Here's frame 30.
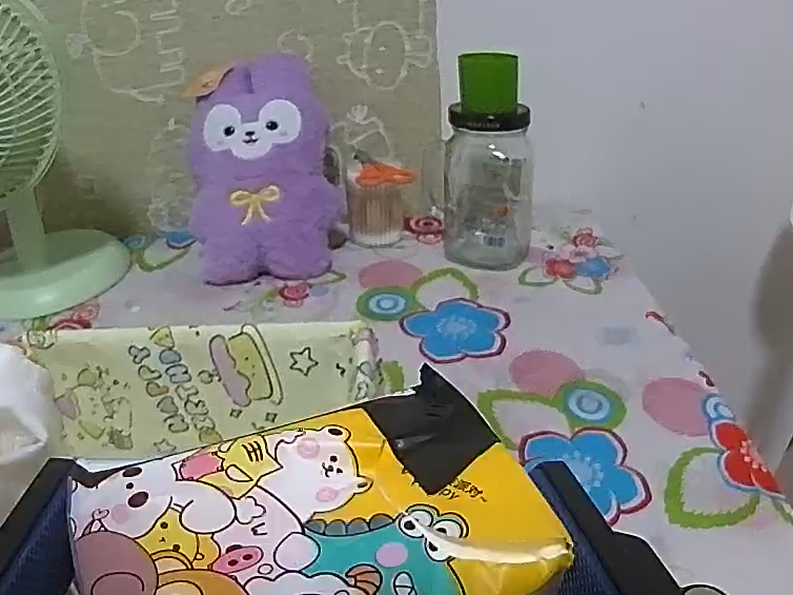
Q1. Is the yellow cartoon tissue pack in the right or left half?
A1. left

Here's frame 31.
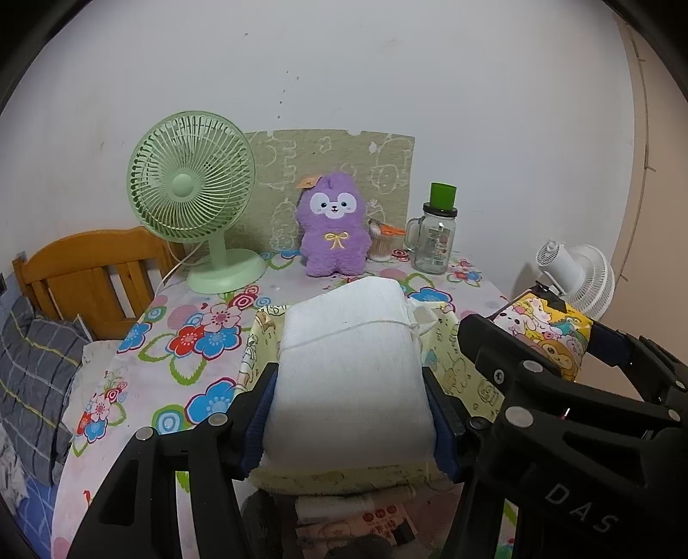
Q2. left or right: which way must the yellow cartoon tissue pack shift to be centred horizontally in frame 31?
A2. left

